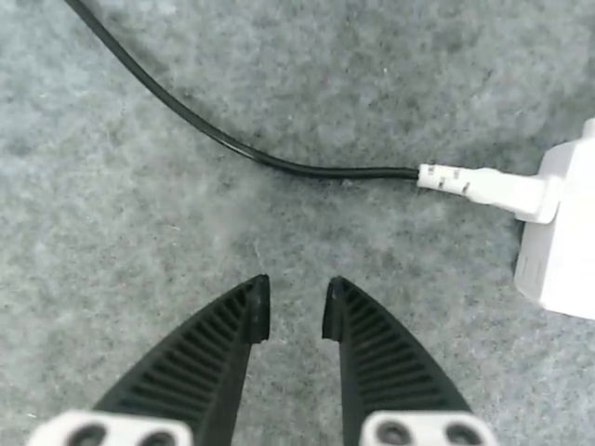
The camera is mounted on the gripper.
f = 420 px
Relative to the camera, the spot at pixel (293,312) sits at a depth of 6.0 inches.
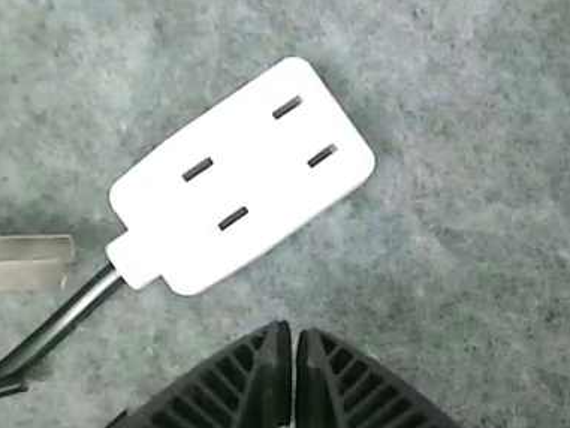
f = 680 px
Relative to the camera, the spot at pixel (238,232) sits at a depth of 5.5 inches.
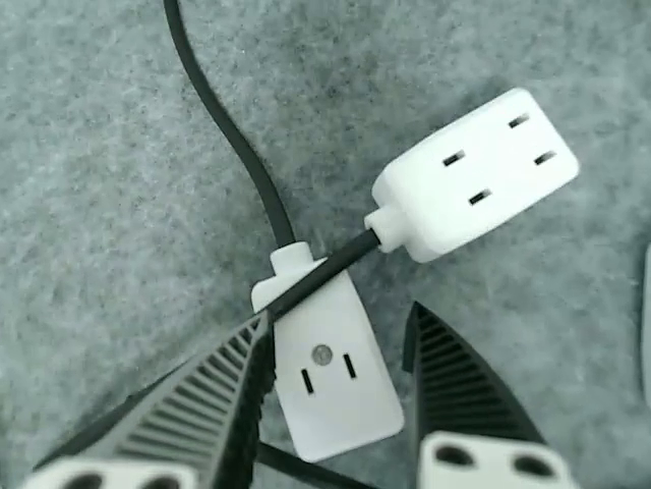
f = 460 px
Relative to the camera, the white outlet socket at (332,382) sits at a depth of 5.2 inches.
